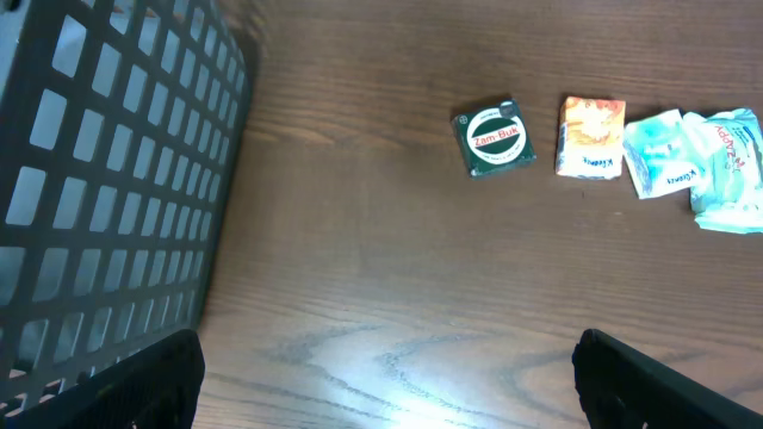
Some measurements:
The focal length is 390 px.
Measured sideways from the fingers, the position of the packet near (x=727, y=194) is 12.0 in to the right.
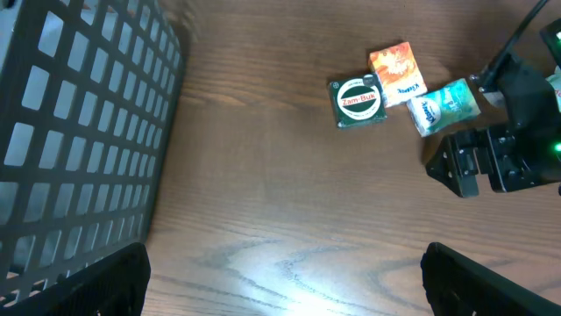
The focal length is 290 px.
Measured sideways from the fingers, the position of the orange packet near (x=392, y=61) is 5.6 in to the right.
